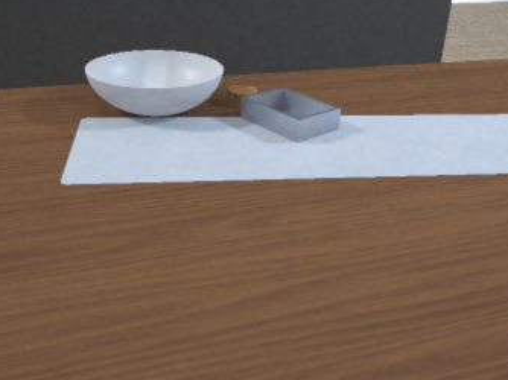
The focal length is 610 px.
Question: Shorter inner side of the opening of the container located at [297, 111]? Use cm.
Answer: 7.1

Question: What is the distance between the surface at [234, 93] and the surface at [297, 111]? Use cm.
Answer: 9.7

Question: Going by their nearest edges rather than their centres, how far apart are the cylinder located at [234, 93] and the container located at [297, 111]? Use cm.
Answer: 2.7

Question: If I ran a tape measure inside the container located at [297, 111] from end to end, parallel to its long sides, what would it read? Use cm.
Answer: 10.3

